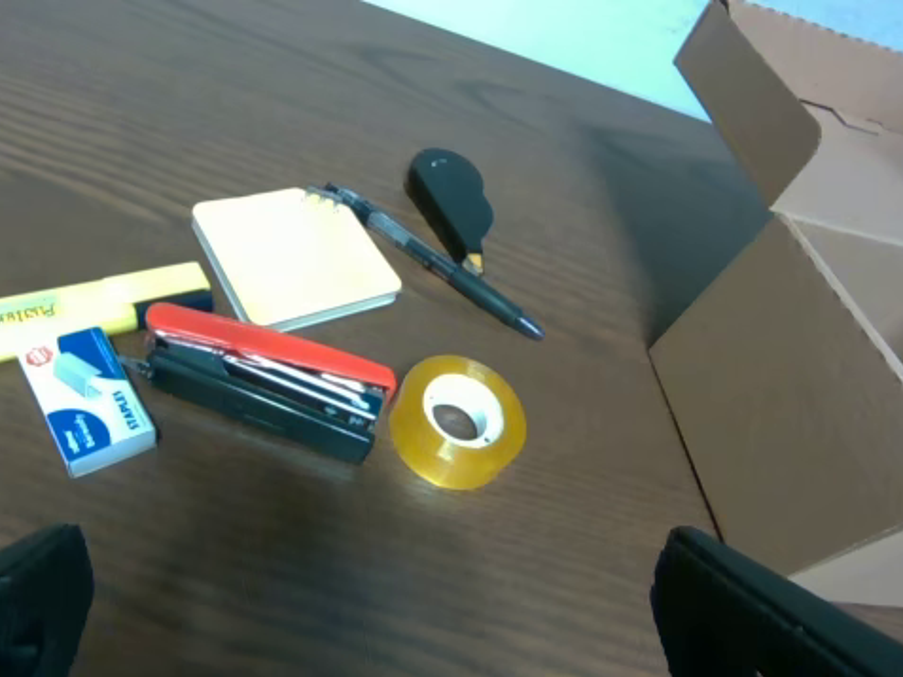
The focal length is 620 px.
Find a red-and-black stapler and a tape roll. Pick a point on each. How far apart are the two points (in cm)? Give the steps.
Red-and-black stapler: pixel (294, 386), depth ≈ 24.3 cm
Tape roll: pixel (453, 390), depth ≈ 26.5 cm
Gap in the image plane ≈ 6.6 cm
Depth gap = 26.5 - 24.3 = 2.2 cm
Distance = √(gap in the image plane² + depth gap²) = √(6.6² + 2.2²) = 7.0 cm
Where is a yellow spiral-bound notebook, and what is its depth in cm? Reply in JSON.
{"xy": [301, 267], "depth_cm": 29.4}
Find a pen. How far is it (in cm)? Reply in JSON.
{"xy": [474, 290], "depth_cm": 32.3}
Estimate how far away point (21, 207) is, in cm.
28.5
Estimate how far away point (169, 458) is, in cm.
22.8
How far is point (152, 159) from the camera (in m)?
0.331
